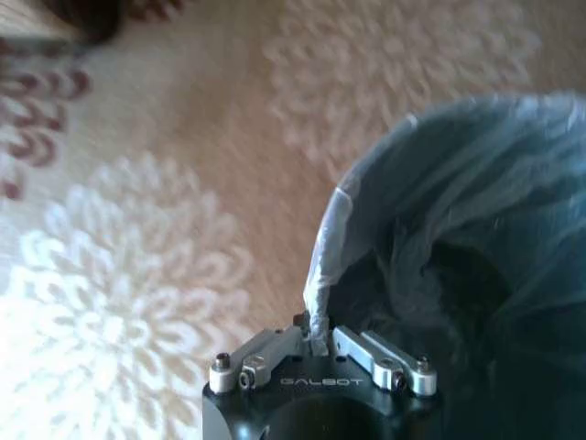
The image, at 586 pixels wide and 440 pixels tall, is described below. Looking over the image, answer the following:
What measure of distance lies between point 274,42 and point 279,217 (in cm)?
25.9

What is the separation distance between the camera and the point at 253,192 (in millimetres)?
476

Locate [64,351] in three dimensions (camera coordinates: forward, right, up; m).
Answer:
(0.448, -0.356, -0.147)

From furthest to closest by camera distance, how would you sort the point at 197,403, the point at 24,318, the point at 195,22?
1. the point at 195,22
2. the point at 24,318
3. the point at 197,403

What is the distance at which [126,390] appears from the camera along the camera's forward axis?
42.3 centimetres

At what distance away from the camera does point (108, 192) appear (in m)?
0.509

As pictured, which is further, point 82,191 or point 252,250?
point 82,191

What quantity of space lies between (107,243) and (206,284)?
18.4 cm

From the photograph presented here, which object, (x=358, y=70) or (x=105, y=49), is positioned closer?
(x=358, y=70)

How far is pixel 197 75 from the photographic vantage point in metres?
0.549

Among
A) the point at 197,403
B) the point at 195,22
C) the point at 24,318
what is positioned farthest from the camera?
the point at 195,22

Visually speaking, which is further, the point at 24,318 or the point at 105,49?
the point at 105,49

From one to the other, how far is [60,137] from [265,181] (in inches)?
15.86

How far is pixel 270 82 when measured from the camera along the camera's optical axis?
1.721 ft

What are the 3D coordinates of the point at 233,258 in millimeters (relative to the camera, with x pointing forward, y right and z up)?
(453, -98, -40)

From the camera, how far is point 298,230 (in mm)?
451

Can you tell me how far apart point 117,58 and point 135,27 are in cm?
6.3

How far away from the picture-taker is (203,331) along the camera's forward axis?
1.411 feet

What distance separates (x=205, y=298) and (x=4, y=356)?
1.065 feet

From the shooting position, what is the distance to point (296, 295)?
0.428 metres

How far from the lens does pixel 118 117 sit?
1.793ft

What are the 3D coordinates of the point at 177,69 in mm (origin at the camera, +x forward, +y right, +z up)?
(559, -228, 218)

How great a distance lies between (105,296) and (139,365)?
0.104 meters
